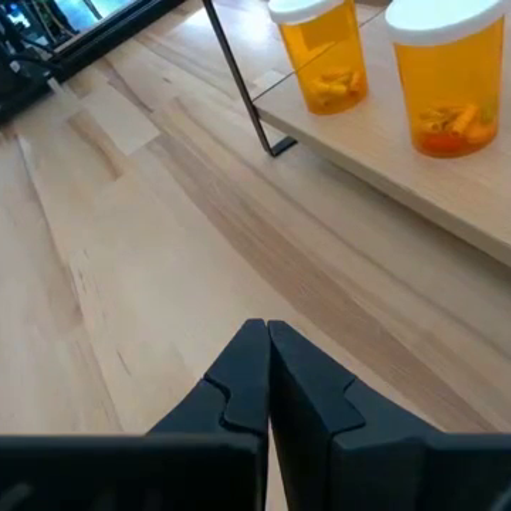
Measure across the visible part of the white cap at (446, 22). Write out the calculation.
Physical span: about 3.9 cm
Edges: (388, 22), (491, 22)
Apparent span = 491 - 388 = 103 px
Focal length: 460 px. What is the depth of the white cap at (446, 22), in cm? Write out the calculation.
Distance = focal length * physical span / apparent span = 460 * 3.9 / 103 = 17.4 cm
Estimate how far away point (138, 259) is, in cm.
33.4
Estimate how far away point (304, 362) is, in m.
0.080
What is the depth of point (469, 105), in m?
0.201
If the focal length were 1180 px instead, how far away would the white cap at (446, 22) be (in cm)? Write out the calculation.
Distance = focal length * physical span / apparent span = 1180 * 3.9 / 103 = 44.7 cm
